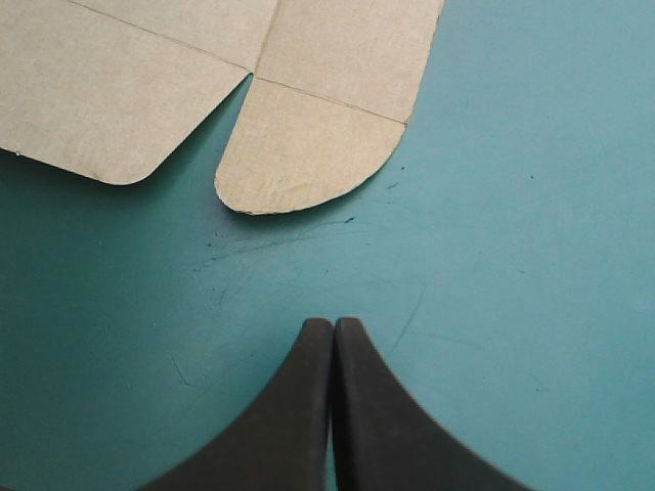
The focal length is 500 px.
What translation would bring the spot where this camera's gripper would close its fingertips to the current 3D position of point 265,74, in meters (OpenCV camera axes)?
(-0.030, -0.103, 0.120)

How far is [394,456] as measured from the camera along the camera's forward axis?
0.220 ft

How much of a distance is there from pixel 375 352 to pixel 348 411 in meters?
0.020

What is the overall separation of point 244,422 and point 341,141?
17.1 centimetres

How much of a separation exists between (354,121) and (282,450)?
18.7 cm

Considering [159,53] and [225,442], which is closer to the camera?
[225,442]

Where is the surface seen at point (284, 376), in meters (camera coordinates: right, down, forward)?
(-0.008, 0.028, 0.090)

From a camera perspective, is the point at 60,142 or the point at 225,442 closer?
the point at 225,442

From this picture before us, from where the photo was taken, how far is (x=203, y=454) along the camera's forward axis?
6.7 cm

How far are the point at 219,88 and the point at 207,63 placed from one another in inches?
0.57

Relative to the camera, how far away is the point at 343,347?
0.102 metres

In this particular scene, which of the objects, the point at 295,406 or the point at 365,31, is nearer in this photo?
the point at 295,406

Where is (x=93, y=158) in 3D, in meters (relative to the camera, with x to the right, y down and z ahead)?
(-0.099, -0.027, 0.217)

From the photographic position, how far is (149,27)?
0.240 m

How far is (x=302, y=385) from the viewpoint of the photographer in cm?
8.8

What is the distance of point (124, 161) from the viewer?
21.7 cm

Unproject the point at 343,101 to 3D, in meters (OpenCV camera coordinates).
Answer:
(0.008, -0.057, 0.240)

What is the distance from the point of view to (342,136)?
0.765 ft

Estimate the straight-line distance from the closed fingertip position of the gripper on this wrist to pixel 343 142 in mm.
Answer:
130

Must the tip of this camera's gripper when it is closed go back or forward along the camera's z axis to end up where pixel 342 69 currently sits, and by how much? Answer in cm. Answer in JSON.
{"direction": "forward", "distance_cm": 12.3}

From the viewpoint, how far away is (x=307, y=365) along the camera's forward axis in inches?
3.70

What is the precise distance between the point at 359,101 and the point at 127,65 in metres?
0.108

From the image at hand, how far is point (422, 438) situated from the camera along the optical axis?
0.238 ft

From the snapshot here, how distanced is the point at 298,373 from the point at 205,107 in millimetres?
168
